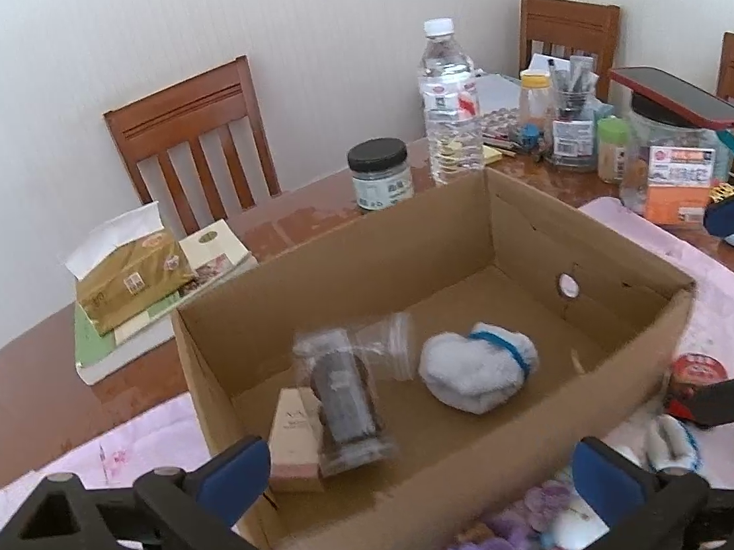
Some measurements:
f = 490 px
Operator: If the camera's near clipping plane were pushed steadily outward, which of the black-lidded jar or the white knit glove would get clipped first?
Robot: The white knit glove.
Operator: Turn the picture a quarter turn counterclockwise: would the black-lidded jar be below or above the purple plush toy?
Robot: Below.
Operator: Someone ordered these by distance from the lens, farthest first: the white knit glove, then the black-lidded jar. Is that correct or wrong?
Robot: Wrong.
Operator: A crop window starts centred on the image; to bring it closer to the cardboard box at (593, 403), should it slide left or right?
Robot: Right.
Operator: Using column numbers that increase to the right, is the column of the black-lidded jar the smaller number compared with the purple plush toy?
Robot: Yes.
Operator: Hit the cardboard box at (593, 403) from its right side, as seen in the image: would it move toward the picture's middle?
Robot: Yes.
